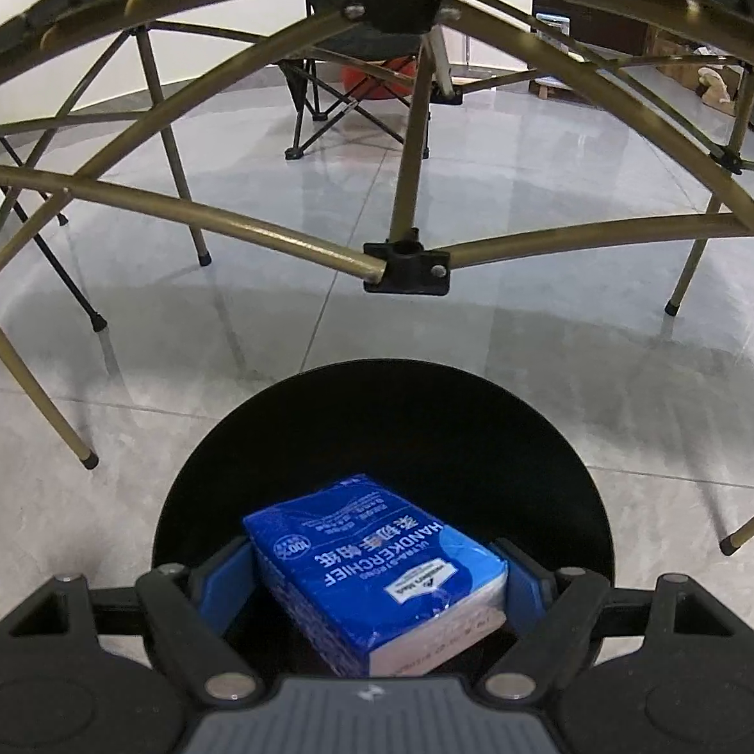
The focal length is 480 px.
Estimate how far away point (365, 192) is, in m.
0.912
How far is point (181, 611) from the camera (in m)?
0.075
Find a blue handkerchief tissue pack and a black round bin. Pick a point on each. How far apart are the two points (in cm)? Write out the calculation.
Blue handkerchief tissue pack: pixel (372, 574), depth ~ 11.5 cm
Black round bin: pixel (532, 434), depth ~ 24.9 cm
Gap across the image ~ 9.3 cm
Depth gap = 24.9 - 11.5 = 13.4 cm
Total distance = sqrt(gap across the image**2 + depth gap**2) = sqrt(9.3**2 + 13.4**2) = 16.3 cm
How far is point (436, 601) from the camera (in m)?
0.106
